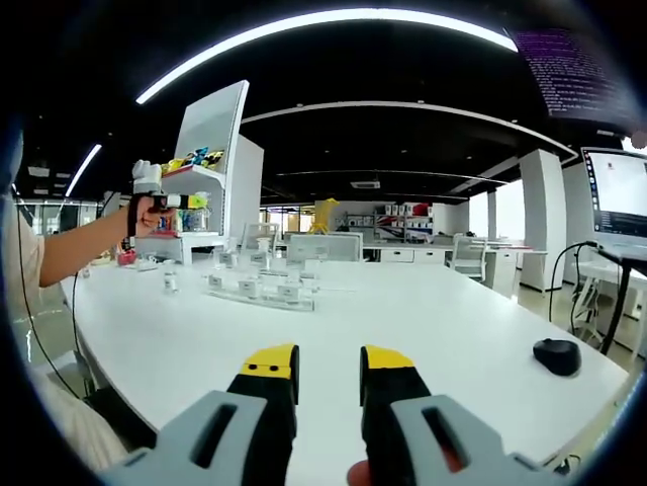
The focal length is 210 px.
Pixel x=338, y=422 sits 0.5 feet from the camera.
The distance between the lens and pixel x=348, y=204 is 18.1 feet.
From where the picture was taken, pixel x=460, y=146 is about 11.2 feet away.
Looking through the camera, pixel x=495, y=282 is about 7.0 feet away.
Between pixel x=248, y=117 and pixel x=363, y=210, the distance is 11.8 feet.
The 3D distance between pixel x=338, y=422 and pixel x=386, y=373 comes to 0.4 feet.
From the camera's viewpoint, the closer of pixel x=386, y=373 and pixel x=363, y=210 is pixel x=386, y=373.
